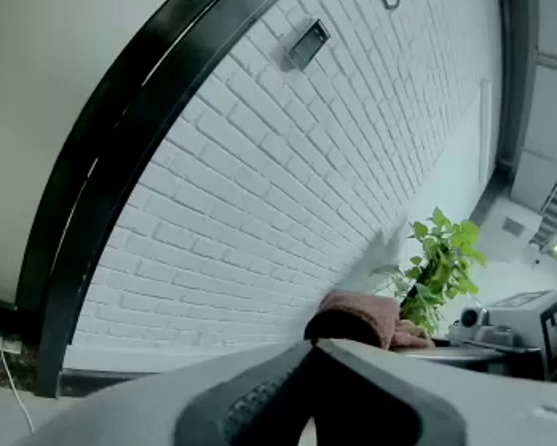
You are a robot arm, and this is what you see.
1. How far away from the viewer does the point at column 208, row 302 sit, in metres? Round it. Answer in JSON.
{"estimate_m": 0.87}
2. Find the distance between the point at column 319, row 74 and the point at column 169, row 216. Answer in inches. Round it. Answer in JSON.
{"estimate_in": 24}
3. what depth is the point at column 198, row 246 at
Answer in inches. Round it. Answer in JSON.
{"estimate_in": 29}
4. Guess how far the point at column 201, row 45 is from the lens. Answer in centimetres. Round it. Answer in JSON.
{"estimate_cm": 46}
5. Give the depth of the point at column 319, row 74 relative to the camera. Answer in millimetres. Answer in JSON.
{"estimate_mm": 689}
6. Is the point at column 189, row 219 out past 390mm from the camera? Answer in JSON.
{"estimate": true}
